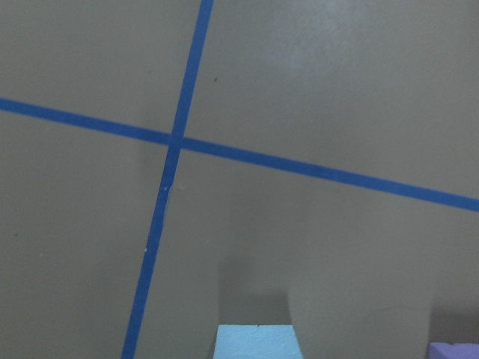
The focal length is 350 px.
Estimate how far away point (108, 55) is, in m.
0.281
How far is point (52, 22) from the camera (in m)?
0.282
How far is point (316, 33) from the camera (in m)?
0.280
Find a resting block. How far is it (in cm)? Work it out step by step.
Location: (238, 342)
Edges: (216, 341), (296, 341)
Span in the image = 296 - 216 = 80 px
Real span ≈ 5.8 cm
Depth = focal length · real span / span in the image = 350 · 5.8 / 80 = 25.4 cm
